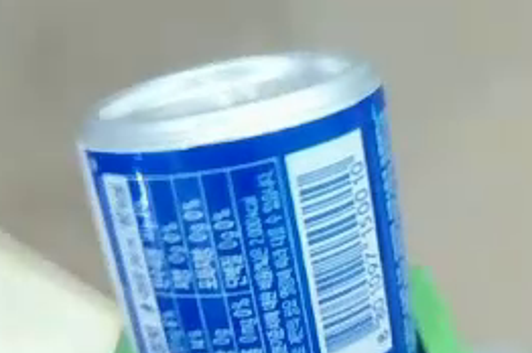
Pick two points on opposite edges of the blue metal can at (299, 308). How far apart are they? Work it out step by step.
Physical size ≈ 4.6 cm
Edges: (129, 332), (408, 294)
Apparent size = √((408 − 129)² + (332 − 294)²) = 282 px
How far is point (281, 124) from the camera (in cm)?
10.1
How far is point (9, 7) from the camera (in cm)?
44.8
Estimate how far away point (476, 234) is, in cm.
51.4
